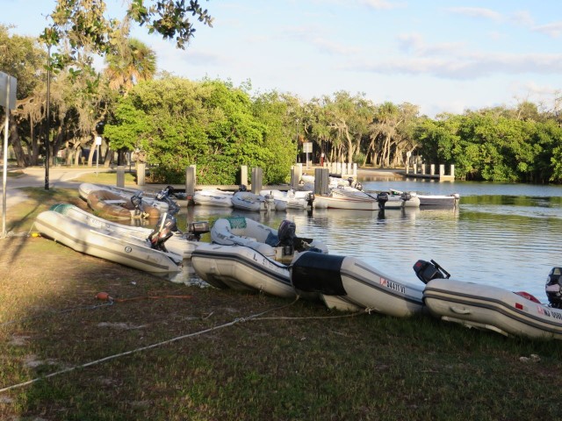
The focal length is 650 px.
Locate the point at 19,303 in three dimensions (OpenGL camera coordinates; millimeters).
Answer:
(-3423, -1214, -8461)

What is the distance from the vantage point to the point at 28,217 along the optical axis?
770 inches

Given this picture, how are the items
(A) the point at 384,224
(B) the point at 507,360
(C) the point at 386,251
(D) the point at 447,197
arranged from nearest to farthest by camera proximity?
1. (B) the point at 507,360
2. (C) the point at 386,251
3. (A) the point at 384,224
4. (D) the point at 447,197

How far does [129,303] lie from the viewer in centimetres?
908

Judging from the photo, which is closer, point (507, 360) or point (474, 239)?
point (507, 360)

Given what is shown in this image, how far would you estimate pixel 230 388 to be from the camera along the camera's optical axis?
5484 millimetres

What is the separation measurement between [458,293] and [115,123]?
55792 mm

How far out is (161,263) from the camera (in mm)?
13812

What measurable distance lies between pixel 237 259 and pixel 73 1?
185 inches

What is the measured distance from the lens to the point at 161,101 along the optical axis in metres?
42.3

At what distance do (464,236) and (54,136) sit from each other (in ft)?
173

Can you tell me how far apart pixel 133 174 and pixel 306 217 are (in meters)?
22.1

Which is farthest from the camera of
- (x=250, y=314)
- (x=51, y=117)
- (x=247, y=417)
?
(x=51, y=117)

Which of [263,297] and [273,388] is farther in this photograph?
[263,297]

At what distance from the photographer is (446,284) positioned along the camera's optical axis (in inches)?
324

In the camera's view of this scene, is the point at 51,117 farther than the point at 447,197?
Yes

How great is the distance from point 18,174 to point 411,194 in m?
24.8

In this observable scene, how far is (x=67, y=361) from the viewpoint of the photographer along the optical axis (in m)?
6.09

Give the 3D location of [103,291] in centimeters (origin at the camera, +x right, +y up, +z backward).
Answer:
(-271, -124, -984)

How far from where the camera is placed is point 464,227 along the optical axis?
1110 inches

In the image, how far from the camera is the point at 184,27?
10188 millimetres

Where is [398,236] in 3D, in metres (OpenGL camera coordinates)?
(4.51, -1.00, -24.83)

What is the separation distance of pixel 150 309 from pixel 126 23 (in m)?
4.32
